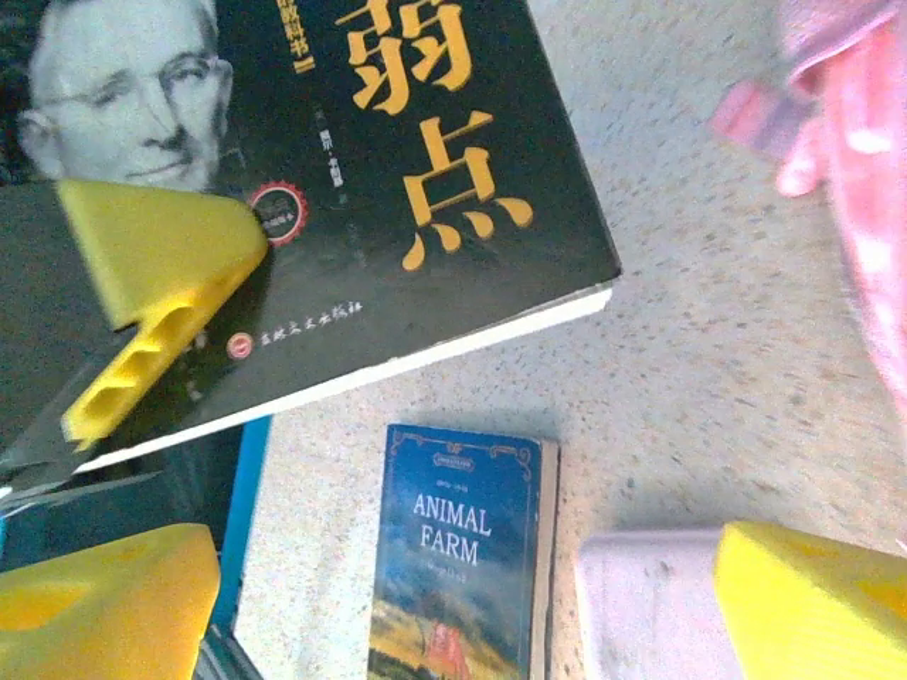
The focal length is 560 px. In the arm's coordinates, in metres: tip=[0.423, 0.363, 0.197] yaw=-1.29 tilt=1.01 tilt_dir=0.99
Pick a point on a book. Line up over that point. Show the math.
Book: at (464, 565)
Spot straight below the gripper: (801, 505)
Offset right in the image ~ -0.178 m
Offset up in the image ~ -0.038 m
Image right, in the arm's axes = (cos(yaw), sin(yaw)) = (cos(-1.29), sin(-1.29)) = (0.277, -0.961)
Image up, in the arm's axes = (-sin(yaw), cos(yaw)) = (0.961, 0.277)
Move = offset right * image right + offset up * image up = -0.178 * (0.277, -0.961) + (-0.038) * (0.961, 0.277) = (-0.086, 0.161) m
New position = tip + move = (0.423, 0.363) + (-0.086, 0.161) = (0.337, 0.524) m
Distance to move = sqrt((-0.086)**2 + 0.161**2) = 0.183 m
Already lined up (within 0.02 m)? 0.183 >= 0.02, so no
